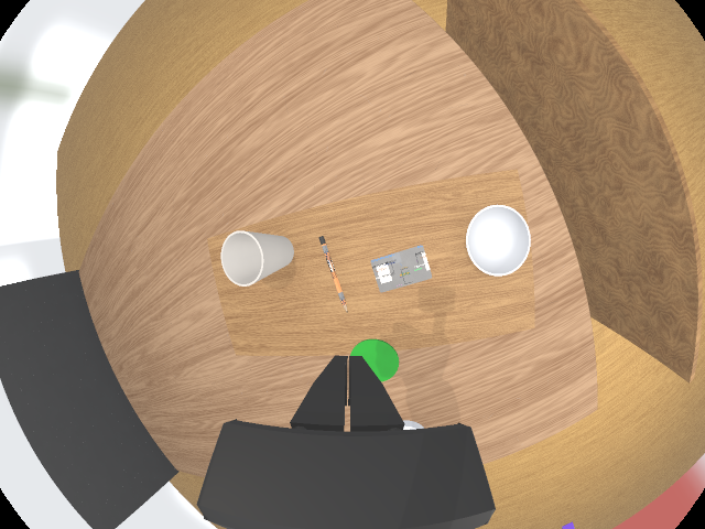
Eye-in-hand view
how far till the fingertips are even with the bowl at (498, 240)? About 22.8 centimetres
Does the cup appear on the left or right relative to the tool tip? Left
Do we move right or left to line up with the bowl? Right
